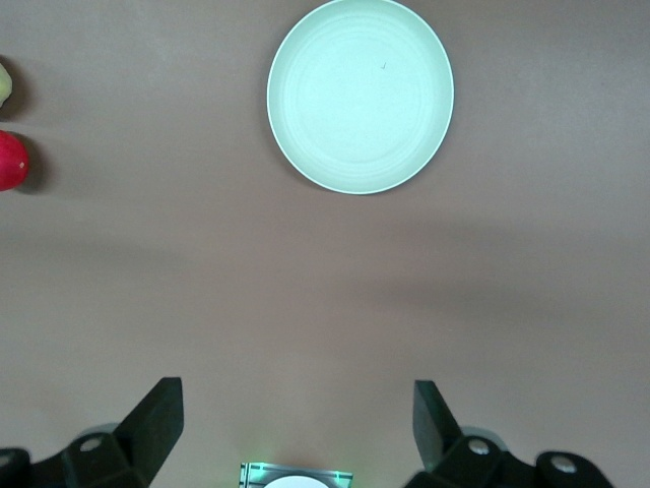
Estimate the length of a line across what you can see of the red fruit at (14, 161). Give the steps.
Physical span ≈ 6.1 cm
Edges: (14, 137), (14, 187)
Span in the image = 187 − 137 = 50 px
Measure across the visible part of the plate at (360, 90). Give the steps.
Physical span ≈ 22.7 cm
Edges: (267, 97), (453, 97)
Span in the image = 453 − 267 = 186 px
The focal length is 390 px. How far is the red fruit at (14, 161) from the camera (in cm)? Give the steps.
Depth = focal length × physical span ÷ span in the image = 390 × 6.1 ÷ 50 = 47.6 cm
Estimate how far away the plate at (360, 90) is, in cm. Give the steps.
Depth = focal length × physical span ÷ span in the image = 390 × 22.7 ÷ 186 = 47.6 cm
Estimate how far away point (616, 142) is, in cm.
51.3
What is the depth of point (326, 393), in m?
0.630
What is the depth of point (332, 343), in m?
0.602
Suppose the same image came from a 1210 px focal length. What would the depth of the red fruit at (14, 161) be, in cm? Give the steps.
Depth = focal length × physical span ÷ span in the image = 1210 × 6.1 ÷ 50 = 147.6 cm
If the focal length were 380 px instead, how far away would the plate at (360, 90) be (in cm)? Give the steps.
Depth = focal length × physical span ÷ span in the image = 380 × 22.7 ÷ 186 = 46.4 cm
